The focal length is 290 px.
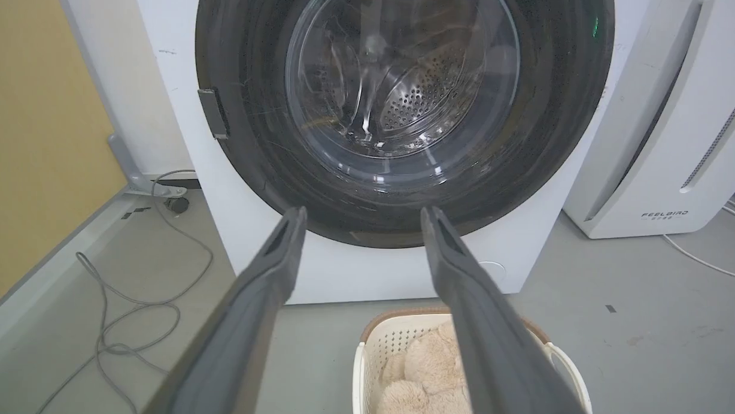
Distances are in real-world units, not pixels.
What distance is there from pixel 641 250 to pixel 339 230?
2.896 feet

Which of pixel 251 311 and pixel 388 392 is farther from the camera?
pixel 388 392

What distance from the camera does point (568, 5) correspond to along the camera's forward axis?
0.301 m

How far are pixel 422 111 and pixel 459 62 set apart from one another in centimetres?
8.5

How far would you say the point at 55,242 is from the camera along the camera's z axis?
2.402ft

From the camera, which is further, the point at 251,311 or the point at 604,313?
the point at 604,313

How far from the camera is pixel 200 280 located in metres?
0.747

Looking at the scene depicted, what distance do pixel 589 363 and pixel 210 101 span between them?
0.793 meters

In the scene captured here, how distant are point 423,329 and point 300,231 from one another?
0.482 m

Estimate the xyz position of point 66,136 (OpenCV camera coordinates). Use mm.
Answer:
(-809, -188, 744)

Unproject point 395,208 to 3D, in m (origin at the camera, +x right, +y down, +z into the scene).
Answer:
(0.044, 0.002, 0.465)

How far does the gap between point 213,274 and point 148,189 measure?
474mm

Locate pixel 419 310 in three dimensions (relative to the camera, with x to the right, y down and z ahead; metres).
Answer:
(0.086, 0.173, 0.492)

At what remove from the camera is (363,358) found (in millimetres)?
438

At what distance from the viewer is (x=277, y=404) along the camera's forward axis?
1.701 feet

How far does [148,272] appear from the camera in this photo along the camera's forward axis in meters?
0.769

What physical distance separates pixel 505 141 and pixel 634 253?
0.693 m

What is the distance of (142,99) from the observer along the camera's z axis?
87.0 centimetres

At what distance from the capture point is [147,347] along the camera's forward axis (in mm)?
607

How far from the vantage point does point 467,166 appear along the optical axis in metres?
0.451

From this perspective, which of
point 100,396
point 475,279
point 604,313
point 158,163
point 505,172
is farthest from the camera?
point 158,163

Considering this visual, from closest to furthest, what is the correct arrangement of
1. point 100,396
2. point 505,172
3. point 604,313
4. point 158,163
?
1. point 505,172
2. point 100,396
3. point 604,313
4. point 158,163

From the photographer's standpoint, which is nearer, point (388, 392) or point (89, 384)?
point (388, 392)
